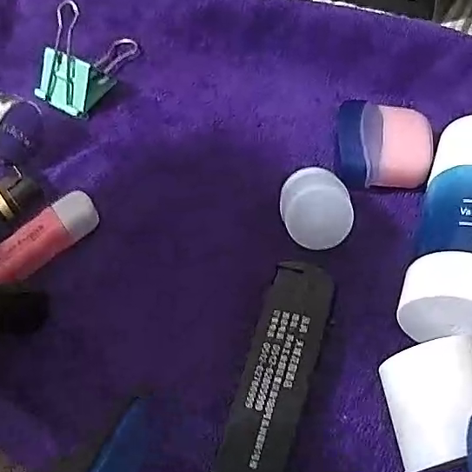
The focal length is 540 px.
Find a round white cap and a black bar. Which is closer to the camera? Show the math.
Round white cap: at (318, 209), depth ~ 17.0 cm
Black bar: at (275, 392), depth ~ 14.7 cm
Compare the depths: 14.7 < 17.0
Closer: black bar
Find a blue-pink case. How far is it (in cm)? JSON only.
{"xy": [383, 144], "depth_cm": 18.8}
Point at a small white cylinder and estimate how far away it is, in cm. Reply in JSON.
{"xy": [435, 401], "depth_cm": 12.8}
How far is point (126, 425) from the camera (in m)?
0.100
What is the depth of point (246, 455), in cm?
13.8
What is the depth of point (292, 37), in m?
0.227
